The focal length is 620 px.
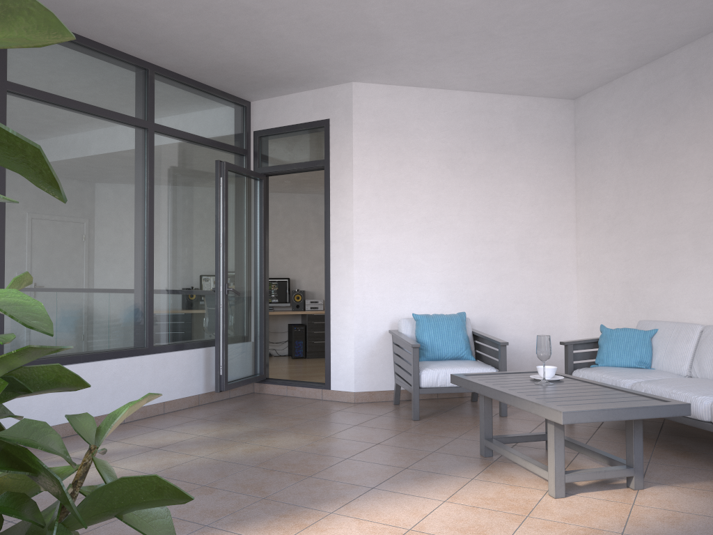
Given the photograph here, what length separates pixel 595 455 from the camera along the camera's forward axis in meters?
3.46

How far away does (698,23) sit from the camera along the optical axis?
14.4ft

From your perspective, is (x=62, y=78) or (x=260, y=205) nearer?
(x=62, y=78)

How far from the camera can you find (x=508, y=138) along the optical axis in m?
5.99

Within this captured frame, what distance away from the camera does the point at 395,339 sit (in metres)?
5.41

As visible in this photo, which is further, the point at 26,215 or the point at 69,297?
the point at 69,297

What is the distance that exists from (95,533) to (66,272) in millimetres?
2321

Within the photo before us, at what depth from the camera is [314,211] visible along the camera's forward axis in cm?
1042

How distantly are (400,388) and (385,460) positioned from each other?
1.71 metres

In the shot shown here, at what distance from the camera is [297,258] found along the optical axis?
33.9 feet

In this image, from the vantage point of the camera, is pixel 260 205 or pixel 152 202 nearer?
pixel 152 202

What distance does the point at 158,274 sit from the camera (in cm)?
516

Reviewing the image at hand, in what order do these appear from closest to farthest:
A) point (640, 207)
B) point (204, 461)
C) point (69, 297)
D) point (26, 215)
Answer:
1. point (204, 461)
2. point (26, 215)
3. point (69, 297)
4. point (640, 207)

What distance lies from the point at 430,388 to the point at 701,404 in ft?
6.22

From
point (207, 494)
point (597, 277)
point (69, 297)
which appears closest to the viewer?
point (207, 494)

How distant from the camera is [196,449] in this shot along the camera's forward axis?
3985 millimetres

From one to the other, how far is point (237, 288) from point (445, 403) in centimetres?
214

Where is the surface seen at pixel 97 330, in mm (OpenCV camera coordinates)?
(-1949, 474, 4640)

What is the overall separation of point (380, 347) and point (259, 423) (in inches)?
54.0

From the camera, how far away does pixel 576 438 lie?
4220mm

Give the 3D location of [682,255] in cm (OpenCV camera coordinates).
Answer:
(254, -9, 481)

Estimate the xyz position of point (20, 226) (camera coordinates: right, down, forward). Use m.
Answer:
(-2.25, -0.28, 4.14)

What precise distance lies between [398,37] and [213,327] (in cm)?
300
